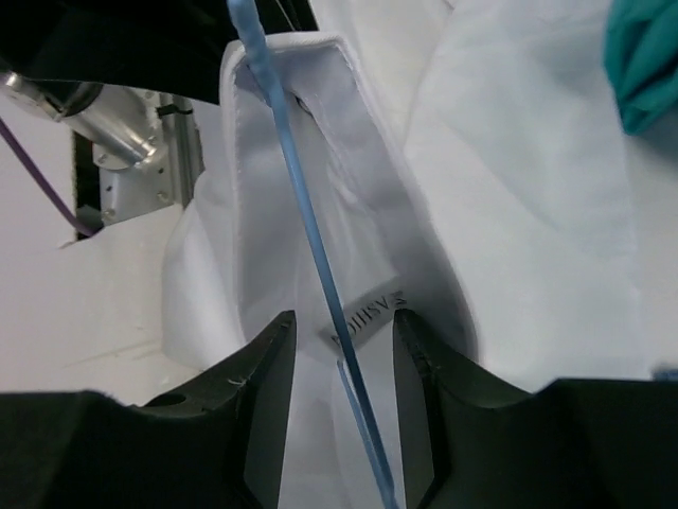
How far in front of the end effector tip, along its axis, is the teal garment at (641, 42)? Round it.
20 centimetres

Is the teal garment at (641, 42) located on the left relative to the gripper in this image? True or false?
False

